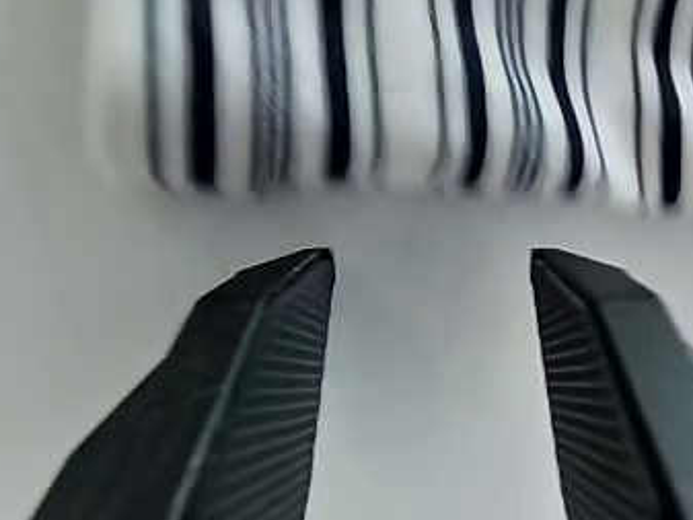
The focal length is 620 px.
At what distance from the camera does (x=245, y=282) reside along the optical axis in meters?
0.078

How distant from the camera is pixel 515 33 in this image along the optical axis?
97mm

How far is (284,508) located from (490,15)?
0.076m

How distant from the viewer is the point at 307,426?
8.2 cm

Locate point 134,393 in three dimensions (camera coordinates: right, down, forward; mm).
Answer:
(-20, 13, 66)

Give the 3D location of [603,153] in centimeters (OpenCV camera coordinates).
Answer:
(4.5, -1.9, 10.3)

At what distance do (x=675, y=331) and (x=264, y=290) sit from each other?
46 mm

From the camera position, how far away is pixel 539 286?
7.7 centimetres

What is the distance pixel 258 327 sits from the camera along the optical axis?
7.0 cm

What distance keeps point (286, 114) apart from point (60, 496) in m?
0.052

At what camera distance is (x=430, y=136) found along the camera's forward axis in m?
0.091

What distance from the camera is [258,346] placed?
6.8 centimetres

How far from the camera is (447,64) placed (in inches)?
3.59

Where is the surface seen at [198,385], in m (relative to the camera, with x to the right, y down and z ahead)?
(-0.014, 0.012, 0.065)

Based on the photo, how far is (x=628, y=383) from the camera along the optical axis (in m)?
0.057
